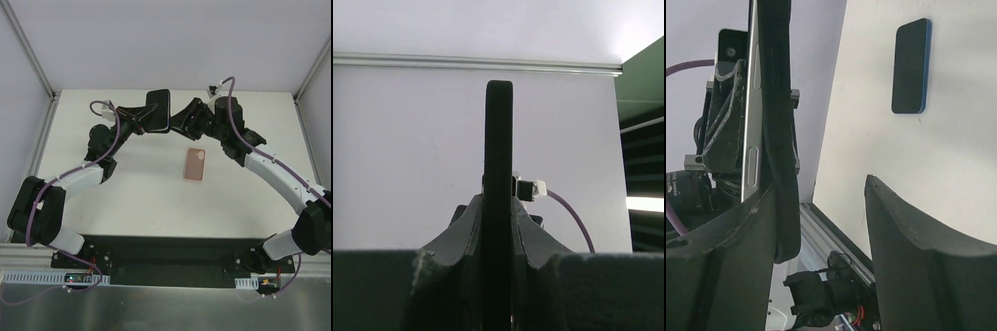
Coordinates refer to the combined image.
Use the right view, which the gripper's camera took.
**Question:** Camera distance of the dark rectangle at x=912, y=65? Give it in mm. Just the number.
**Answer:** 482

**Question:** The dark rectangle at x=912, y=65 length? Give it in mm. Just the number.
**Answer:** 144

